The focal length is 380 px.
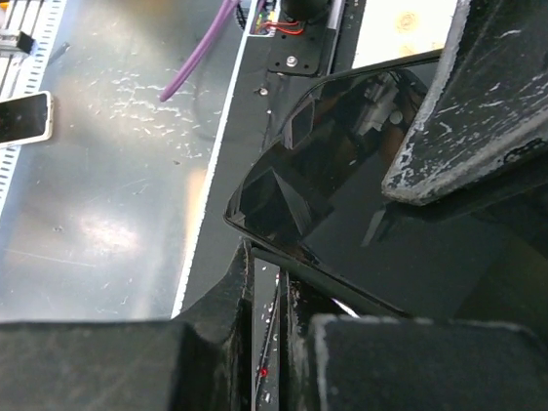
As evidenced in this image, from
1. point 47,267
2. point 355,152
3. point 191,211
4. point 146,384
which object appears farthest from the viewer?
point 47,267

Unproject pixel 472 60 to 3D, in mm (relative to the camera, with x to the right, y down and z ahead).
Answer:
(42, -30, 80)

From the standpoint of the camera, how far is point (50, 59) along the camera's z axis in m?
0.62

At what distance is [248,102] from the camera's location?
20.54 inches

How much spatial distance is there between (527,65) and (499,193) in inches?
0.95

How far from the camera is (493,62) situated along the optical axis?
0.247ft

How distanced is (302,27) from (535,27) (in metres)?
0.48

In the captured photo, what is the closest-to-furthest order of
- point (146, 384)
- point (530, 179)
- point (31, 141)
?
point (146, 384)
point (530, 179)
point (31, 141)

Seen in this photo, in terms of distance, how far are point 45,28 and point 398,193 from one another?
2.472 feet

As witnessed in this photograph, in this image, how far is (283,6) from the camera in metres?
0.48

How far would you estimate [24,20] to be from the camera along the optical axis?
65.0cm

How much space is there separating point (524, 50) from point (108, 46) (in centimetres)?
64.9

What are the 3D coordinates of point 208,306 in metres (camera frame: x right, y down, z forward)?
(-0.015, 0.023, 0.086)

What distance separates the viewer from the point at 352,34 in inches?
19.92

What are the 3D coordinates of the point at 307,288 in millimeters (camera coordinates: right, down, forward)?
(9, 21, 98)

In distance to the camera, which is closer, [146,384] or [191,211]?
[146,384]

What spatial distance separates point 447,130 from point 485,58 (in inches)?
0.68

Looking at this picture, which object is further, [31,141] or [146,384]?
[31,141]

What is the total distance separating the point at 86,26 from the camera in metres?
0.61

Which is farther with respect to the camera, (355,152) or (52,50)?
(52,50)

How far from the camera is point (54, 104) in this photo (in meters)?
0.60

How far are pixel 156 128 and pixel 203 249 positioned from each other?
0.19 metres

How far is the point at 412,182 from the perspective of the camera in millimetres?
78
